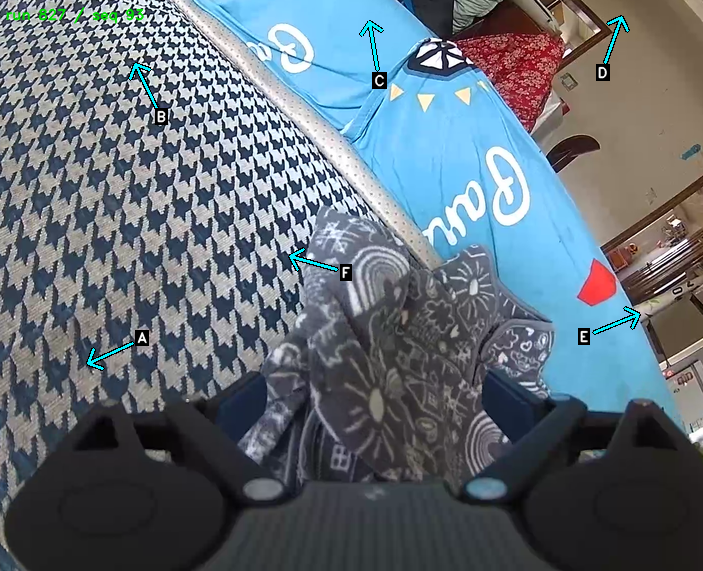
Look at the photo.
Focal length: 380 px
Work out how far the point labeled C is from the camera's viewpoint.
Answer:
It's about 35.2 cm away.
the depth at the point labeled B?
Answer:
The depth is 26.2 cm.
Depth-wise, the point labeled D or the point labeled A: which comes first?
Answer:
That would be the point labeled A.
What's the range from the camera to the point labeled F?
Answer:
Roughly 28.0 cm.
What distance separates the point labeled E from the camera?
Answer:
199.4 cm, roughly.
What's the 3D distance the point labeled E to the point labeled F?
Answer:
My estimate is 261.5 cm.
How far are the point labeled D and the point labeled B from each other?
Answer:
approx 437.6 cm
